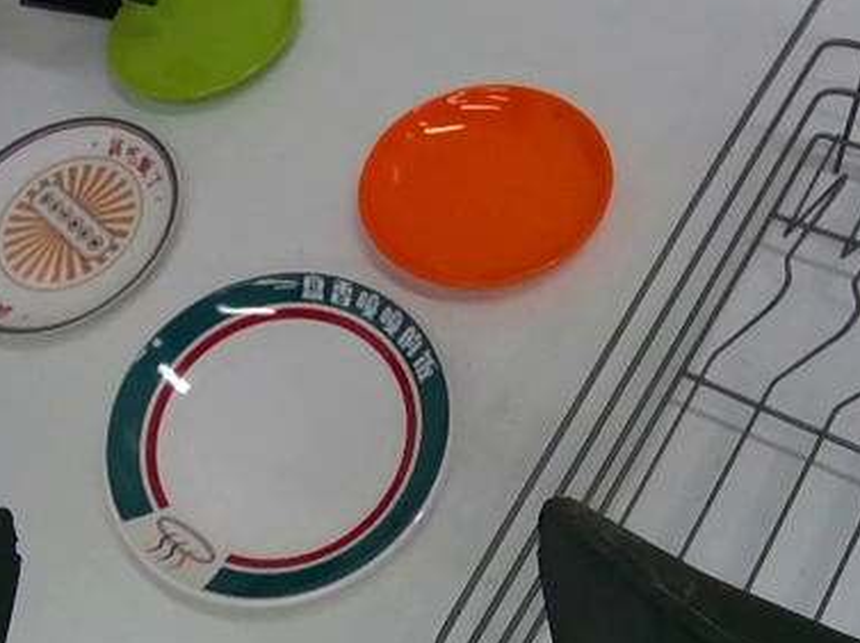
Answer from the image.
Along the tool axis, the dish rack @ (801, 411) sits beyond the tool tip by 20.5 cm.
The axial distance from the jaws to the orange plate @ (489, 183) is 37.8 cm.
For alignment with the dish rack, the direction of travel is right.
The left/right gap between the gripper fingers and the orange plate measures 11.8 cm to the right.
